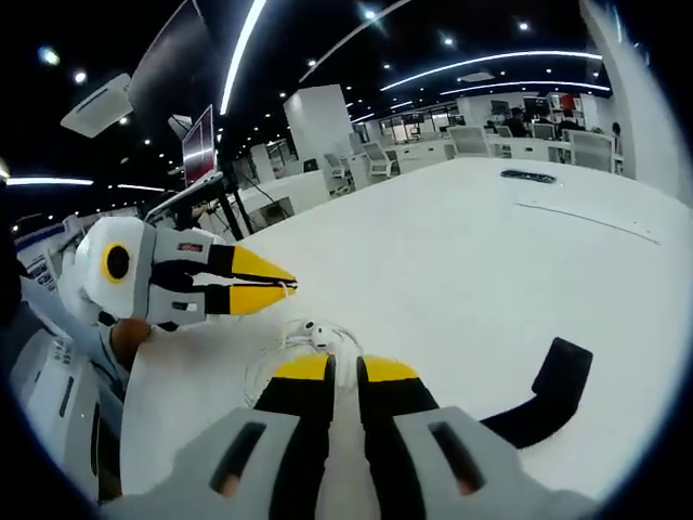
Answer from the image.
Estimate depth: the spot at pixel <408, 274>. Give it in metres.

About 0.211 m.

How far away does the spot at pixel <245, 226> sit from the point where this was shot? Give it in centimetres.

It's roughly 157.2 cm from the lens.

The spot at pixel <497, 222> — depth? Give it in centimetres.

I'd estimate 25.2 cm.

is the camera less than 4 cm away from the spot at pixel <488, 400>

No.

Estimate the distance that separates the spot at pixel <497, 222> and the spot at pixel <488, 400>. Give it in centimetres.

Roughly 24.0 cm.

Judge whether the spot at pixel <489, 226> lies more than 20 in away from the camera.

No.

